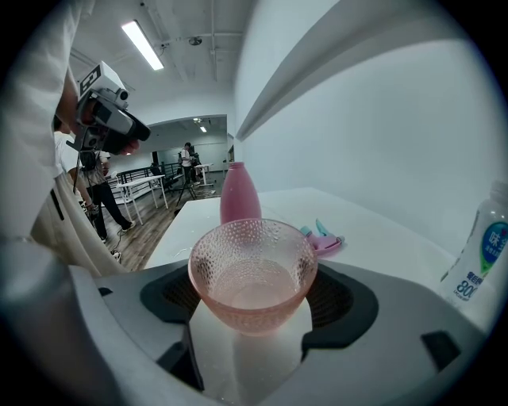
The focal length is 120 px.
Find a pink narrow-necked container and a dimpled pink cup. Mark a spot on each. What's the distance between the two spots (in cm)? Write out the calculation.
Pink narrow-necked container: at (239, 195), depth ≈ 19.6 cm
Dimpled pink cup: at (252, 273), depth ≈ 9.5 cm
Difference across the image ≈ 7.5 cm
Depth difference = 19.6 - 9.5 = 10.1 cm
Distance = √(difference across the image² + depth difference²) = √(7.5² + 10.1²) = 12.6 cm
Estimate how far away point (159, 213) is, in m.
2.192
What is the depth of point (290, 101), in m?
0.709
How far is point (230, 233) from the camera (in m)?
0.092
